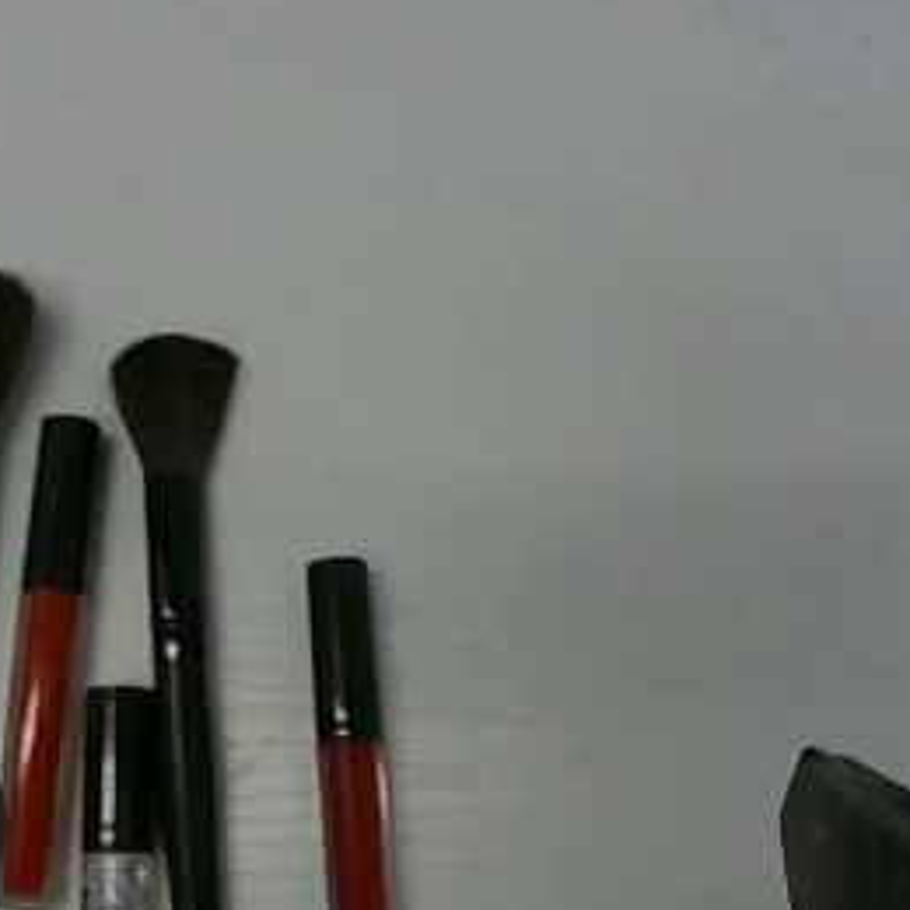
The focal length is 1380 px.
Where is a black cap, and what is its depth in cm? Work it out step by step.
Location: (344, 663)
Endpoints: (336, 557), (350, 735)
Apparent size = sqrt((350 - 336)**2 + (735 - 557)**2) = 179 px
Actual size ~ 3.6 cm
Distance from the camera = focal length * actual size / apparent size = 1380 * 3.6 / 179 = 27.8 cm
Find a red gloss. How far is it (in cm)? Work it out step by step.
Location: (50, 610)
Endpoints: (16, 905), (54, 589)
Apparent size = sqrt((54 - 16)**2 + (905 - 589)**2) = 318 px
Actual size ~ 6.4 cm
Distance from the camera = focal length * actual size / apparent size = 1380 * 6.4 / 318 = 27.8 cm
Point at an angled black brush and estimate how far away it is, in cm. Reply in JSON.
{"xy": [173, 383], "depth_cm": 29.3}
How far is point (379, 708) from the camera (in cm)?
28.4
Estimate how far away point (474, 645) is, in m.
0.29
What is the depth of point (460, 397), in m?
0.30
